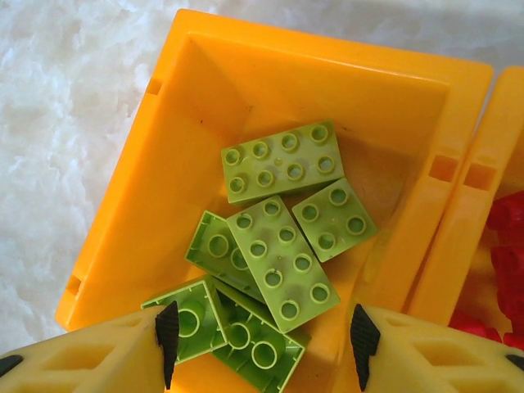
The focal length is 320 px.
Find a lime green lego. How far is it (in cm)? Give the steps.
Location: (297, 159)
Endpoints: (224, 175), (338, 149)
Span in pixels = sqrt((338 - 224)^2 + (175 - 149)^2) = 117 px
Real span: about 6.4 cm
Depth = focal length * real span / span in pixels = 320 * 6.4 / 117 = 17.5 cm
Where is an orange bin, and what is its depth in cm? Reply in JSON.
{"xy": [232, 82], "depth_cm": 16.7}
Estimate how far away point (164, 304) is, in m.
0.149
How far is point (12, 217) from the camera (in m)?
0.258
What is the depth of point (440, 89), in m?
0.101
